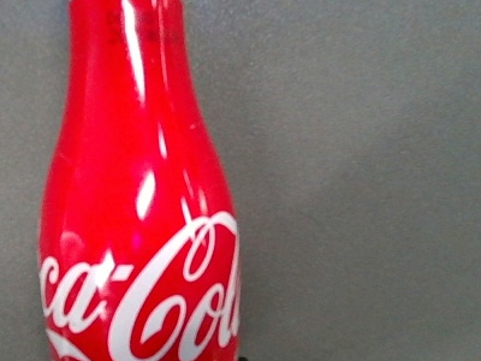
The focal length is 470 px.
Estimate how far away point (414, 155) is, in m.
0.152
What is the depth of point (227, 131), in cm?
14.5
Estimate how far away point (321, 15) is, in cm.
14.2
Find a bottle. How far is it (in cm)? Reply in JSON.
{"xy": [140, 243], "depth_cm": 9.5}
